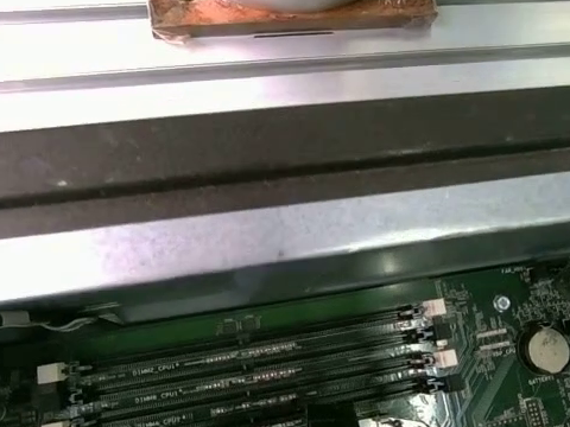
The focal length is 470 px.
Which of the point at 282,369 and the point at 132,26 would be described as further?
the point at 132,26

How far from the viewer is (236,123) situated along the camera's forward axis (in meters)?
0.055

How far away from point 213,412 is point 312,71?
178mm

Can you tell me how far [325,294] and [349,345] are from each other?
0.080 feet

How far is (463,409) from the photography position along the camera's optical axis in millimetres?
194

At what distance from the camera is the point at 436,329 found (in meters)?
0.184

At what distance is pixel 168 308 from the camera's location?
0.174 m

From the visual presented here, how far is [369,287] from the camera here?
0.196m

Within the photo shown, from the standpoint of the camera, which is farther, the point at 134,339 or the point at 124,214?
the point at 134,339

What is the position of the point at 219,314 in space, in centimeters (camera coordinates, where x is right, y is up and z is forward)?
(-2.7, -4.2, 19.2)

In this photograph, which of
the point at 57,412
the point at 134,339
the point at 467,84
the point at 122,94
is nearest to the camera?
the point at 57,412

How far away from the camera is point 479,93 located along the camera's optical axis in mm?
60

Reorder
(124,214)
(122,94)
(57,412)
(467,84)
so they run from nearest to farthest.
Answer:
(124,214) < (57,412) < (122,94) < (467,84)

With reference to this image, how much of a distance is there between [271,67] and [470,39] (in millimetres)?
119

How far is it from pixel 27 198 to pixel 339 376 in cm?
16.3

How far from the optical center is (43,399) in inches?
6.48

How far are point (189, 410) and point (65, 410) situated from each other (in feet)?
0.144

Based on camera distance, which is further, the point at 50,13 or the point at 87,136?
the point at 50,13

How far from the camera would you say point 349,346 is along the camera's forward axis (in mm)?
194

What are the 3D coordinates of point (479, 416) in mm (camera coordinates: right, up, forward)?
(83, -87, 193)

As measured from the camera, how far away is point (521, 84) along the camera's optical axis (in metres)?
0.269

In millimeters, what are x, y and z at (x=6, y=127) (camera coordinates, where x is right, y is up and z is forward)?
(-131, 40, 229)

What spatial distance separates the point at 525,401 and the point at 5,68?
0.949ft
